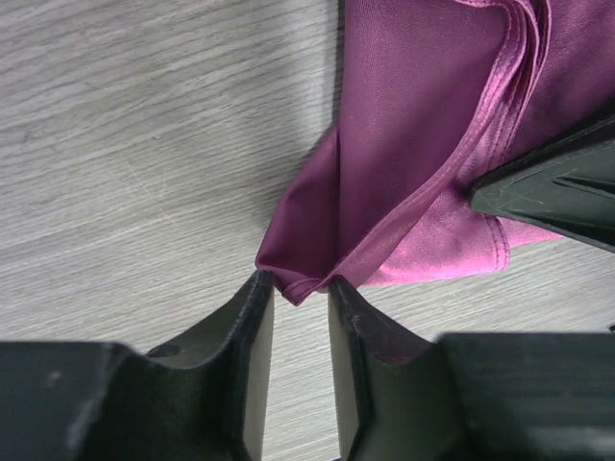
1. Could you figure out which of pixel (504, 235) and pixel (437, 174) is farther away?
Pixel (504, 235).
2. Is distance camera to the worktop at (144, 144) smaller than 20cm? Write 1 for yes and 0 for no.
1
3. Can you tell how far pixel (539, 152) is from the camera in cm?
16.6cm.
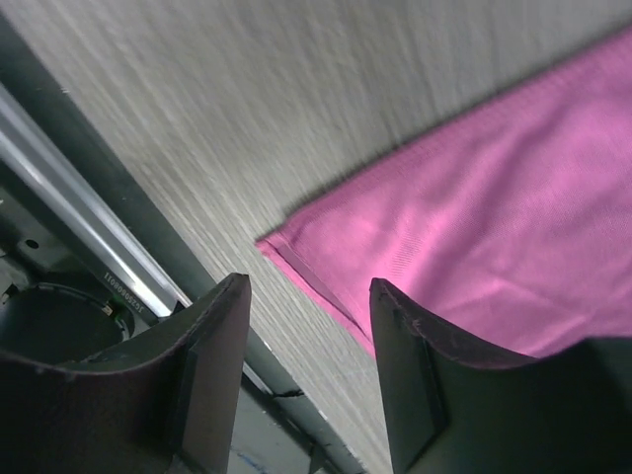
4. Could you figure out which of pixel (351, 157) and pixel (394, 403) is farther away?
Pixel (351, 157).
5. Is distance camera to the napkin at (473, 227) smaller than 24cm? Write 1 for yes and 0 for no.
1
6. Can you tell how far pixel (561, 114) is from the camera in cm?
15.2cm.
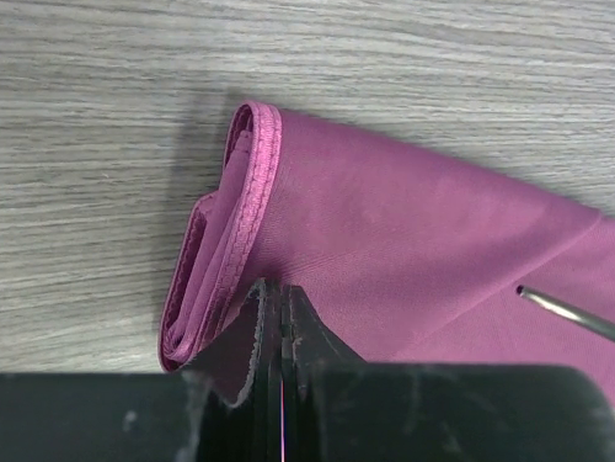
7. Could you figure out which of the cloth at (412, 234) and pixel (285, 336) is farther away?
The cloth at (412, 234).
8. Is distance camera to pixel (19, 184) smaller than 30cm? Write 1 for yes and 0 for no.
1
9. Can you tell how far pixel (123, 54) is from the camera in cm?
12.6cm.
